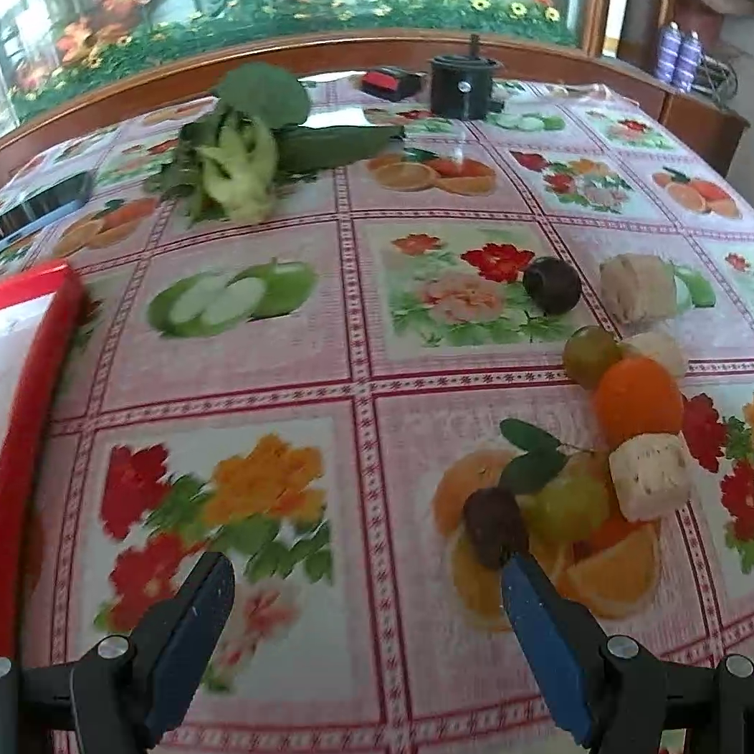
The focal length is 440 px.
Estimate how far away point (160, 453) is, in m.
0.16
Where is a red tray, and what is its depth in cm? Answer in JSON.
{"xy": [21, 422], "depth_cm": 14.0}
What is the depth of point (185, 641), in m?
0.08
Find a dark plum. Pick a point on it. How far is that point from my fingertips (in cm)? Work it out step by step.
Where the fingertips would meet: pixel (367, 555), depth ≈ 13.1 cm
Dark plum: pixel (493, 525), depth ≈ 12.8 cm
Ahead = object depth - fingertip depth = 12.8 - 13.1 = -0.3 cm
Right of the fingertips ≈ 3.8 cm
Down from the fingertips ≈ -0.9 cm
Total distance = sqrt(ahead^2 + right^2 + down^2) = sqrt((-0.3)^2 + 3.8^2 + (-0.9)^2) = 3.9 cm
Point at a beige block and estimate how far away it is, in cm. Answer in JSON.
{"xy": [637, 288], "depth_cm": 16.0}
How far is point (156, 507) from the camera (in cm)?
14.8
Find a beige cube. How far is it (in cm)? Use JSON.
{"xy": [648, 486], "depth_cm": 12.2}
